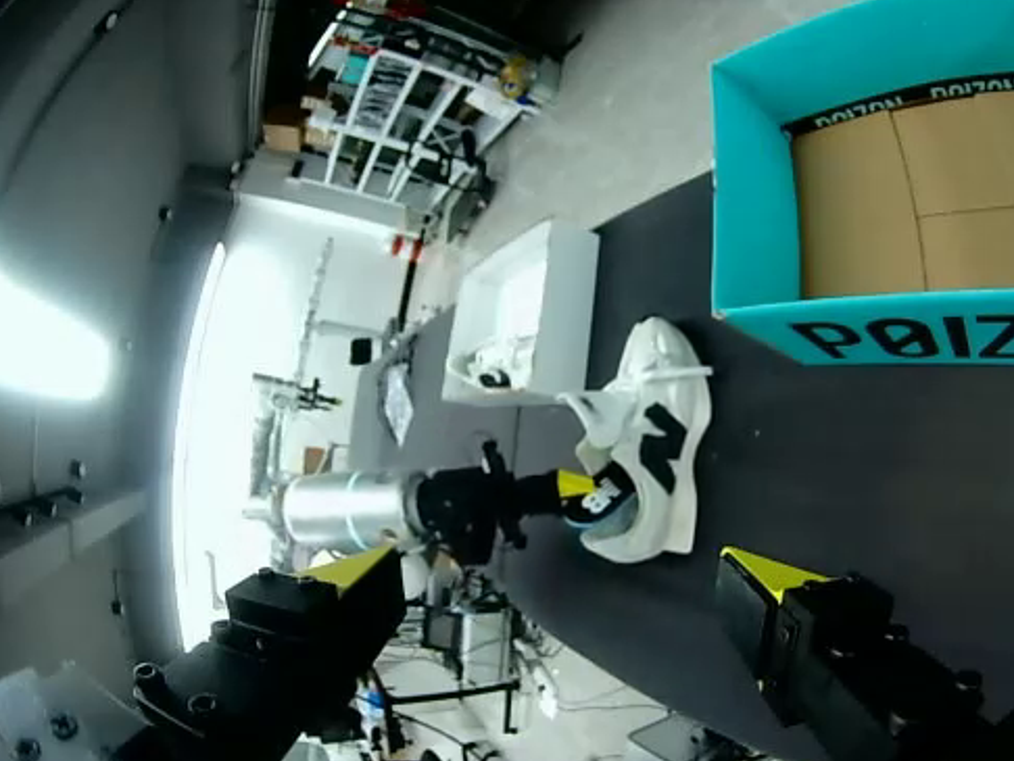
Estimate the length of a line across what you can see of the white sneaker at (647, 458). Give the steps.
Real size ≈ 25.3 cm
Edges: (628, 338), (662, 550)
Size in pixels = √((662 − 628)² + (550 − 338)²) = 215 px
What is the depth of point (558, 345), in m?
0.666
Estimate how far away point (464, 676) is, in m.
1.873
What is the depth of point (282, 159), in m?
3.923
